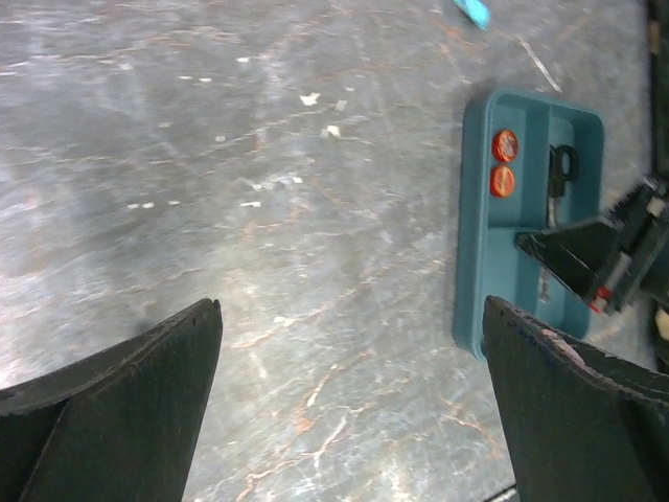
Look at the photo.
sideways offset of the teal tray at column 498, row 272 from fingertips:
Right 125 mm.
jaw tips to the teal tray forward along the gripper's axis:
153 mm.
